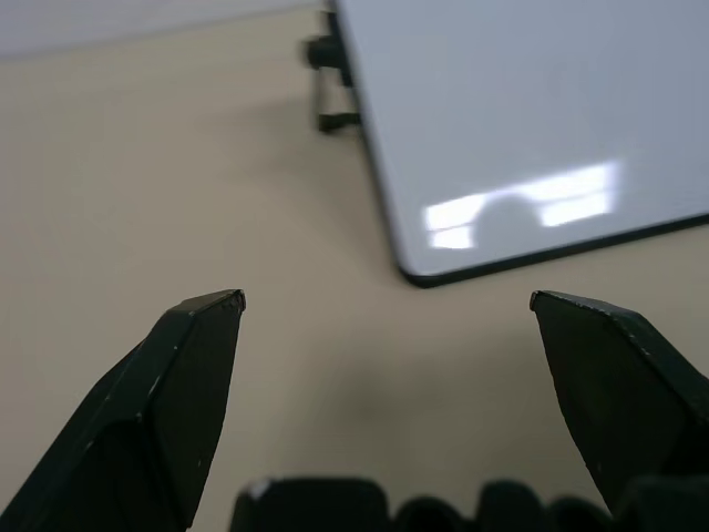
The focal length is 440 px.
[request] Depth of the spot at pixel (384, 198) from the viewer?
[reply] 6.7 inches
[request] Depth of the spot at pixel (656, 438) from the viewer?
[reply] 2.5 inches
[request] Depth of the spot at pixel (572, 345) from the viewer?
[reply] 3.4 inches
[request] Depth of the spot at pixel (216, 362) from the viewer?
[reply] 3.3 inches
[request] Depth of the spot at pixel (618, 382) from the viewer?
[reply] 2.8 inches
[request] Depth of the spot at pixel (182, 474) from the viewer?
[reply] 2.6 inches
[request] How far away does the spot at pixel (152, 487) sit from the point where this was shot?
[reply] 2.5 inches
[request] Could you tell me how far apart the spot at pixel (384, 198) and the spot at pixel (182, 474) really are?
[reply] 4.9 inches
